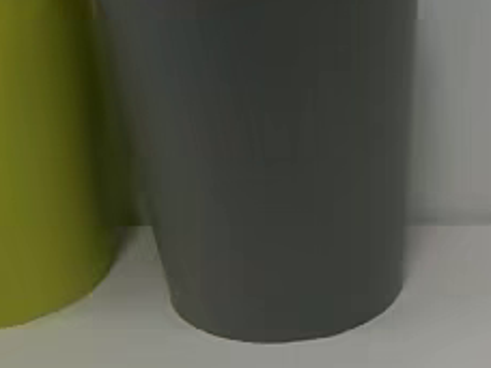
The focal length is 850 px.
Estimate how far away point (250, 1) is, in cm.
41.8
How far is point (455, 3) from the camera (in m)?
0.582
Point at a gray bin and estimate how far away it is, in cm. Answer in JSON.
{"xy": [268, 117], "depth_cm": 44.6}
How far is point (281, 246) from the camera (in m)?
0.477
